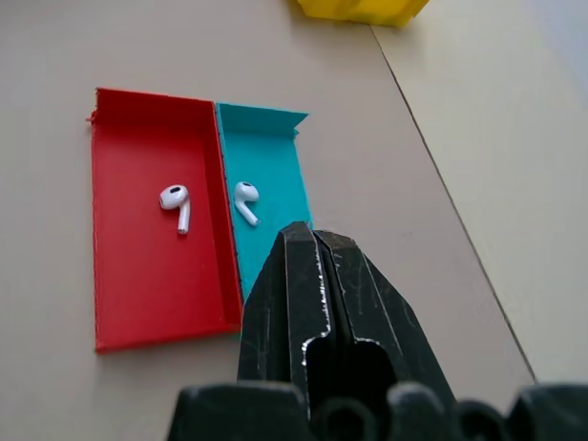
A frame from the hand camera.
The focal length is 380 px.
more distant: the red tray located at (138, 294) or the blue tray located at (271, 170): The blue tray.
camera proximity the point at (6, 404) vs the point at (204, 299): The point at (6, 404).
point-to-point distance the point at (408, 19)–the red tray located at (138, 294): 38 centimeters.
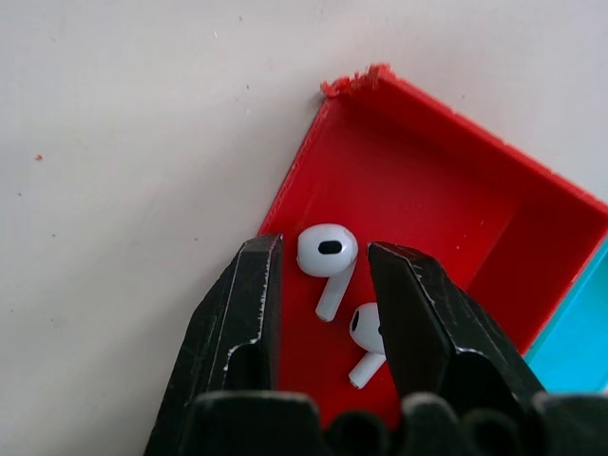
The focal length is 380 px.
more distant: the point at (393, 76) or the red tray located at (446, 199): The red tray located at (446, 199).
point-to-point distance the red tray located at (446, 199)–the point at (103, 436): 12 centimeters.
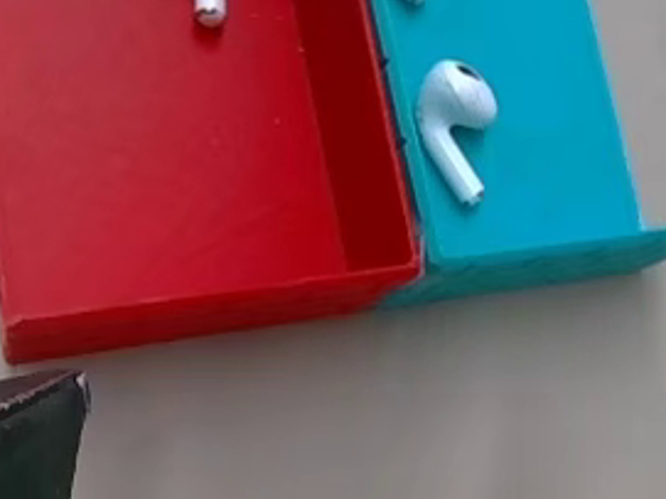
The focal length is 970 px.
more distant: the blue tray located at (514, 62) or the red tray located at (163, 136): The blue tray.
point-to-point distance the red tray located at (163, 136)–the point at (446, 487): 9 centimeters.
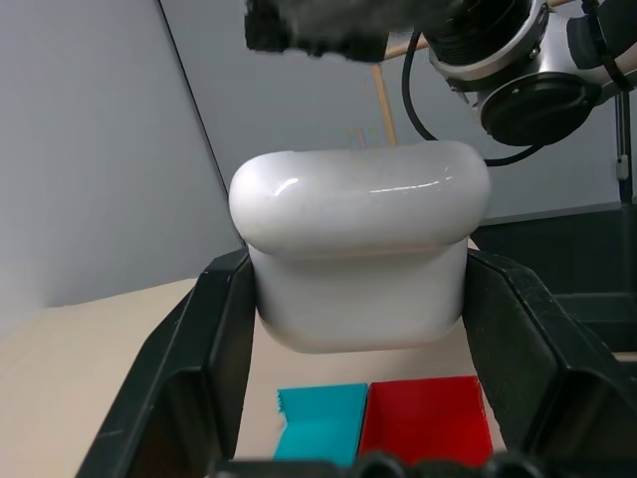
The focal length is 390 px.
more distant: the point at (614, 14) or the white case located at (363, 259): The point at (614, 14).
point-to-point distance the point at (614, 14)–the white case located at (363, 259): 26 centimeters.
